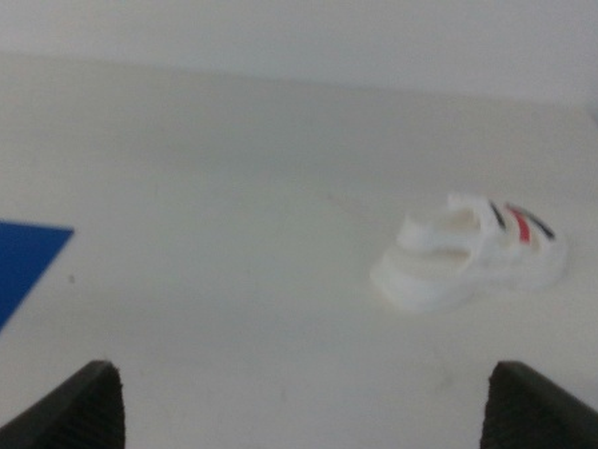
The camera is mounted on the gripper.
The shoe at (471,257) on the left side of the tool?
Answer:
No.
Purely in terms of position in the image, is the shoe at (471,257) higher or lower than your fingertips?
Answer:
Higher.
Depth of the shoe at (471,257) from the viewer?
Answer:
Around 33.7 centimeters.
